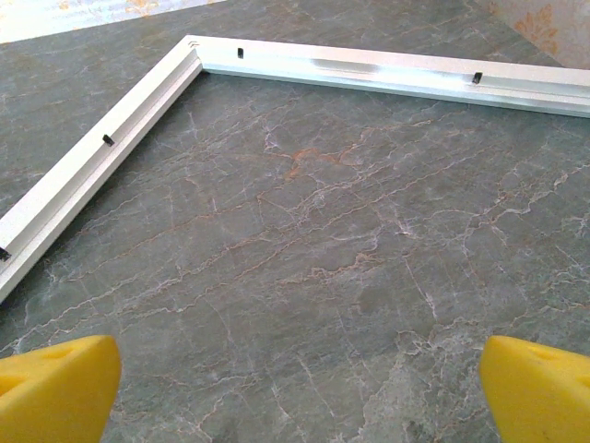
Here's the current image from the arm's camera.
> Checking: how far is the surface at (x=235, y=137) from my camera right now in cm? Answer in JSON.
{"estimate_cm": 24.1}
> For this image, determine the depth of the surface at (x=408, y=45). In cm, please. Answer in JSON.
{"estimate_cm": 29.7}
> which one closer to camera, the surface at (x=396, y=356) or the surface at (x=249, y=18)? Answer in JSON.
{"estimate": "surface at (x=396, y=356)"}
